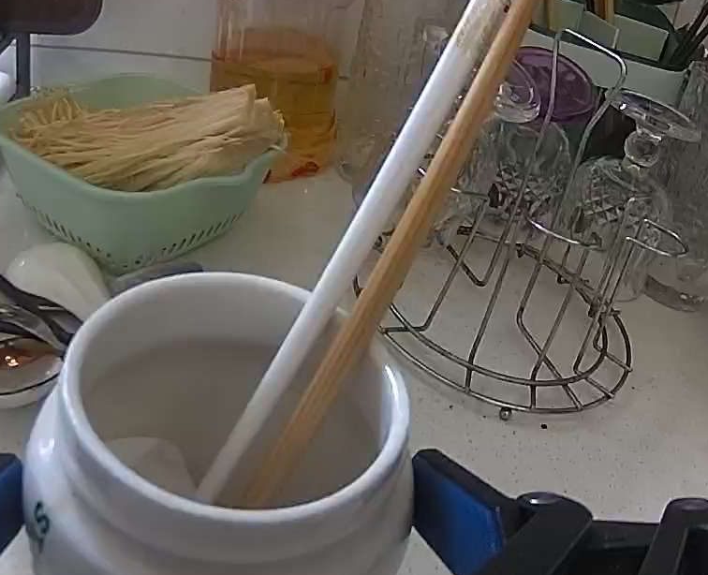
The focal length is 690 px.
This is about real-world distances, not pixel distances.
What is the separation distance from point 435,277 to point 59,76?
0.344 m

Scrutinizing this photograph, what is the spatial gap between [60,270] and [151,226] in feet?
0.165

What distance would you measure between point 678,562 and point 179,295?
0.095 meters

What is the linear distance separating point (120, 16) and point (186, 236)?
0.836 ft

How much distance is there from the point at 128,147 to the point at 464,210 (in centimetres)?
18.9

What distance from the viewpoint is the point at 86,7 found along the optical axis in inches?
15.82

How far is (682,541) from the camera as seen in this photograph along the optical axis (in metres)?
0.078

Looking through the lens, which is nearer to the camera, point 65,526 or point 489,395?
point 65,526

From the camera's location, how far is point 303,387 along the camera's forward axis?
0.376 ft

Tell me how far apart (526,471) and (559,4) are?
0.334 m

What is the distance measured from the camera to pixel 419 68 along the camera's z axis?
0.422m

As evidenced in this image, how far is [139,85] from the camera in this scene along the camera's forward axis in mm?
413

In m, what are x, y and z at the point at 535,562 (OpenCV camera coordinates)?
(0.023, 0.032, 0.076)

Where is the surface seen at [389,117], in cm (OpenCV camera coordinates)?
(2.6, -11.4, 45.9)

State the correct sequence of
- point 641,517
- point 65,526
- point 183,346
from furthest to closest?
point 641,517 > point 183,346 > point 65,526

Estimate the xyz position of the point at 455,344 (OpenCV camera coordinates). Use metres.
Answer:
(0.054, 0.029, 0.359)

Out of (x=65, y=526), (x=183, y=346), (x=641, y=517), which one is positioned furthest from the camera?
(x=641, y=517)

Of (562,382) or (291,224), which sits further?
(291,224)

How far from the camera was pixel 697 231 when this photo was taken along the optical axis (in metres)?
0.388

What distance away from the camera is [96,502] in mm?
92

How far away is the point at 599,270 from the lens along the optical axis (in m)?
0.401

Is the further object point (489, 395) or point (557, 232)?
point (557, 232)

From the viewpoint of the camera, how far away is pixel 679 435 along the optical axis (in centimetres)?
34.3
